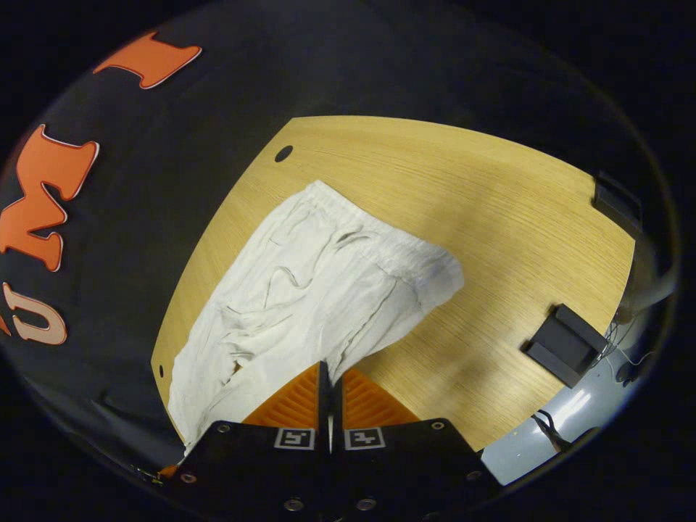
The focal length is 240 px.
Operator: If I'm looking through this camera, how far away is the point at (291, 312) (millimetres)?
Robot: 278 mm.
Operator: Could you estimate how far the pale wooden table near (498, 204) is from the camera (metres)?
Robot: 0.212 m.
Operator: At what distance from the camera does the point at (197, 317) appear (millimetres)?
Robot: 437 mm.
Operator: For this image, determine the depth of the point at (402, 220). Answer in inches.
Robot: 10.6 in.
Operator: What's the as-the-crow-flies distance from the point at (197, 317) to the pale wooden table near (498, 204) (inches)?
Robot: 23.6 in.
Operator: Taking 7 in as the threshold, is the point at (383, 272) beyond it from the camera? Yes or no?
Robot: Yes.
